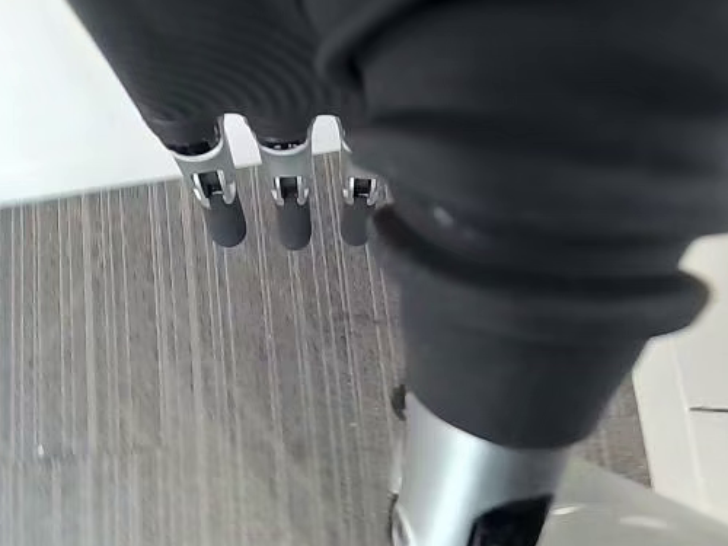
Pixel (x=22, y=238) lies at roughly 25 inches from the camera.
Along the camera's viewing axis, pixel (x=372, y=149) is 3 inches out.
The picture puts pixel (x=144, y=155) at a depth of 24 inches.
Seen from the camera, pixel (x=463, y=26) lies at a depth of 2 inches.
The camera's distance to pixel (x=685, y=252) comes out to 3 inches.
